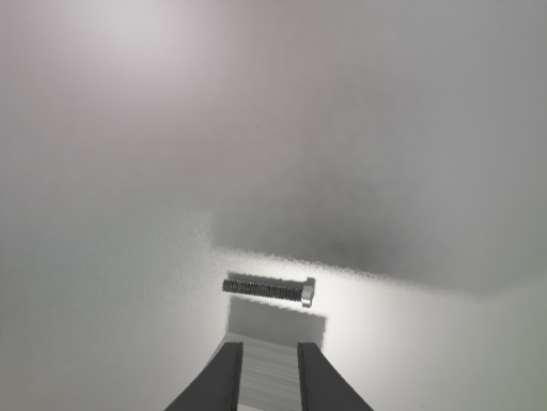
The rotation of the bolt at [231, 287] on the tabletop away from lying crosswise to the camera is 3°.
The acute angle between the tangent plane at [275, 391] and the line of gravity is 0°.
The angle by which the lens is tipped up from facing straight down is 16°.
